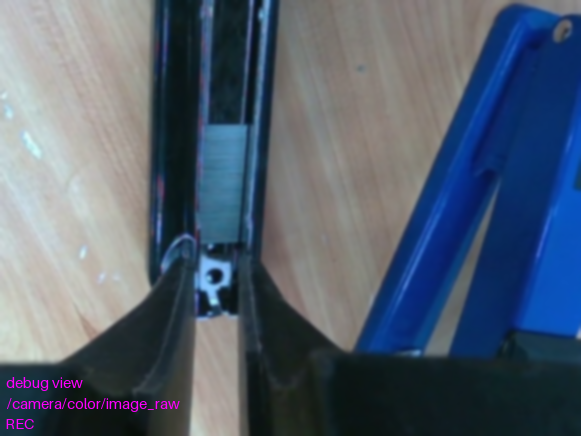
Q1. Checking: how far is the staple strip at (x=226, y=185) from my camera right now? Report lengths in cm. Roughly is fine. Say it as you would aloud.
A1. Fourteen centimetres

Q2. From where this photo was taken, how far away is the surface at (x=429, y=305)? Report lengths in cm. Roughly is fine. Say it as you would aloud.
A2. Nineteen centimetres

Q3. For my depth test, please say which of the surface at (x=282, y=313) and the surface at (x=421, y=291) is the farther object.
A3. The surface at (x=421, y=291)

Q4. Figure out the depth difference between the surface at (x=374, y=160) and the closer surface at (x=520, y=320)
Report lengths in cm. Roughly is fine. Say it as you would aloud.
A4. Three centimetres

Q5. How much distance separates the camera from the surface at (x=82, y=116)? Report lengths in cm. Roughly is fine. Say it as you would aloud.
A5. Fourteen centimetres

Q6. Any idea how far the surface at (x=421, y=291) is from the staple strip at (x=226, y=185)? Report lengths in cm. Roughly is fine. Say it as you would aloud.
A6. Nine centimetres

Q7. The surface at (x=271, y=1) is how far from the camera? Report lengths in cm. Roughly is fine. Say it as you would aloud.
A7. Thirteen centimetres

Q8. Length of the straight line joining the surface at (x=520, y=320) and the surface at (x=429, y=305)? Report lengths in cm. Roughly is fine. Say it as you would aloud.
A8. Four centimetres

